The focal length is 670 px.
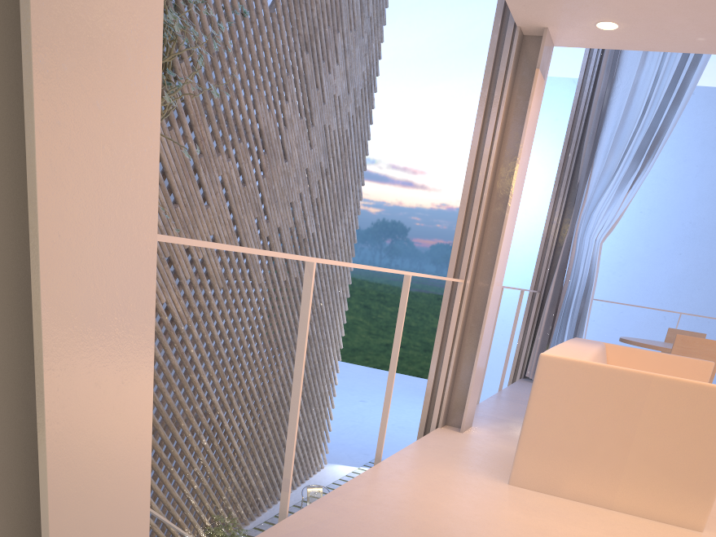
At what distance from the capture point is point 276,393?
4.92 m

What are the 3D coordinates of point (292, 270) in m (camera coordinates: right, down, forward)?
(-0.45, 0.03, 5.02)

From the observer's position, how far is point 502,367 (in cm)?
1027

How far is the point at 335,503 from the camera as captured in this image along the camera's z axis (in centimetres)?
139

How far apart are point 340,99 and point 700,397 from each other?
4317 mm

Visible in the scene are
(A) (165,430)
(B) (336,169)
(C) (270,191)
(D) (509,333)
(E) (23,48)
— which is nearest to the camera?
(E) (23,48)

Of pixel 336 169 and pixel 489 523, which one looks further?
pixel 336 169

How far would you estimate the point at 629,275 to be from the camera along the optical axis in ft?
32.0

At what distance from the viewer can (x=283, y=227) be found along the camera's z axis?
4740mm

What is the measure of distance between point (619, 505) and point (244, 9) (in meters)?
3.17

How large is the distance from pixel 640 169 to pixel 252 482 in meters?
3.00

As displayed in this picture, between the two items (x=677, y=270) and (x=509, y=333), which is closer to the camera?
(x=677, y=270)

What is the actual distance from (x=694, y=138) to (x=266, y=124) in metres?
7.07

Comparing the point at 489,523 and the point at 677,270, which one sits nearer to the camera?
the point at 489,523

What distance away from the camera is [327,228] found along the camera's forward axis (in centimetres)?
563

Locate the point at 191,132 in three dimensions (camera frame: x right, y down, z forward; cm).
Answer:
(-79, -59, 367)

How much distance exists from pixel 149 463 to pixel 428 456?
1.31 metres

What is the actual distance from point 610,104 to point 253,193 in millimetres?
1937

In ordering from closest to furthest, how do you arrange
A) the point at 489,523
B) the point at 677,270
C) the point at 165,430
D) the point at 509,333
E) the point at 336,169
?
the point at 489,523 → the point at 165,430 → the point at 336,169 → the point at 677,270 → the point at 509,333

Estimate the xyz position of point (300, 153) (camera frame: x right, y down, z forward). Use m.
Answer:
(-0.37, -0.66, 4.90)

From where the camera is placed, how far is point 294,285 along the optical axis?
506 cm

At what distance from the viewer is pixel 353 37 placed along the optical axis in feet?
18.6

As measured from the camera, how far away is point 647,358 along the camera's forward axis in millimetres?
2525
